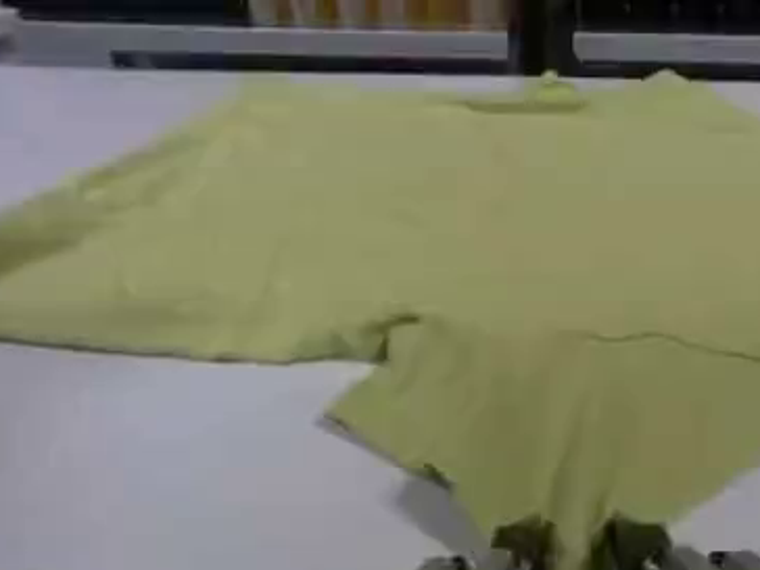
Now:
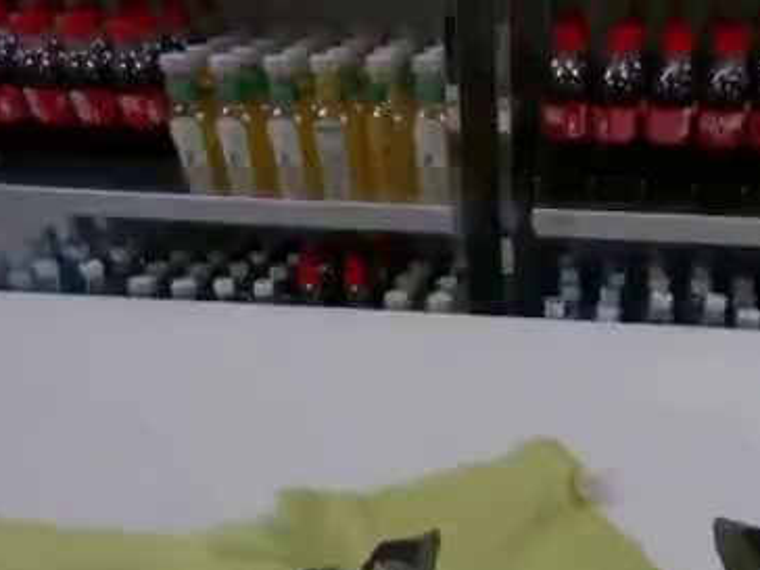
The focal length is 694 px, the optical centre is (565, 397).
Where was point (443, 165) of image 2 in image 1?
out of view
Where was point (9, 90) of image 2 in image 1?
out of view
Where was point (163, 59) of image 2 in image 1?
out of view
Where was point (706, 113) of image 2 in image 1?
out of view
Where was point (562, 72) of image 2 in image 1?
out of view
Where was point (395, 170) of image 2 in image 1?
out of view
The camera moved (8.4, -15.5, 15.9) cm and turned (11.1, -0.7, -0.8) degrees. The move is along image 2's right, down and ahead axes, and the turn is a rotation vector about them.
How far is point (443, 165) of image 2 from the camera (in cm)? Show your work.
Match in image 1: out of view, so can't triangulate
Estimated depth ≈ 100.0 cm
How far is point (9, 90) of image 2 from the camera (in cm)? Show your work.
Match in image 1: out of view, so can't triangulate
Estimated depth ≈ 100.3 cm
